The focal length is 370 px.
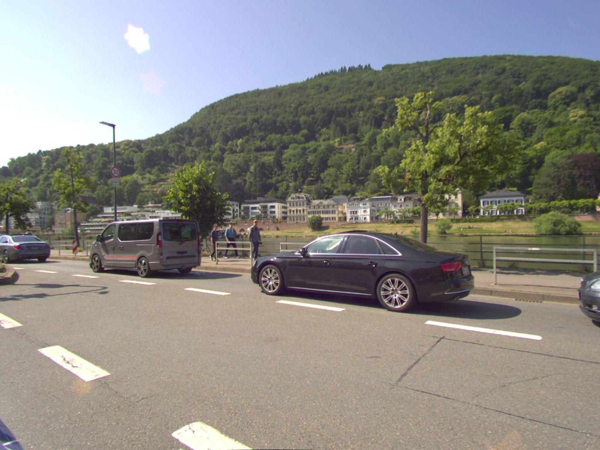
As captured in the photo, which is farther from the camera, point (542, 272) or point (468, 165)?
point (468, 165)

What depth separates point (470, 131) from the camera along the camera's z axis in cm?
1068

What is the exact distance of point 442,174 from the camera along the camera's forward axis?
1333cm

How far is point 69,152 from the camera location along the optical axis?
83.4ft

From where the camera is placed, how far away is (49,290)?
9238 millimetres

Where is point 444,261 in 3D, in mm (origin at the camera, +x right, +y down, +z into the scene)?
(2538, 624, 6804)

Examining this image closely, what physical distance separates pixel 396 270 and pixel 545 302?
3.71 m

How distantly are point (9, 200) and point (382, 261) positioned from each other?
3658cm

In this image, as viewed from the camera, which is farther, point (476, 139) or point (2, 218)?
point (2, 218)

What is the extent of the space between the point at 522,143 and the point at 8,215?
3759cm

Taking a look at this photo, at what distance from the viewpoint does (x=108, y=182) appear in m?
19.9

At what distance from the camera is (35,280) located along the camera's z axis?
11613 millimetres

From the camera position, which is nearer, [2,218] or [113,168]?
[113,168]

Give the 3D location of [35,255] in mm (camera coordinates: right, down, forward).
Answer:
(-13690, 1532, 18530)

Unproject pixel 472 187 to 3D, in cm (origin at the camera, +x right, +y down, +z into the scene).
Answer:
(531, -113, 1196)

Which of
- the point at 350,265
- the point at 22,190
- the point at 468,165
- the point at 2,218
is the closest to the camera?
the point at 350,265

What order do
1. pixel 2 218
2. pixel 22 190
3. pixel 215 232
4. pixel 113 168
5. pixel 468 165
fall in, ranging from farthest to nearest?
pixel 22 190, pixel 2 218, pixel 113 168, pixel 215 232, pixel 468 165

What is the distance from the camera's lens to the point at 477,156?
11.9 metres

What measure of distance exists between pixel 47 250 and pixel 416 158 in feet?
61.6

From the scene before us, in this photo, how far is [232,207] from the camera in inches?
772

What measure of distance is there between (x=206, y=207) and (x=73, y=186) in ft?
44.5

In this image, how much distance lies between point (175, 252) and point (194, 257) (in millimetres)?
731

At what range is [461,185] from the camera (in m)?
11.7
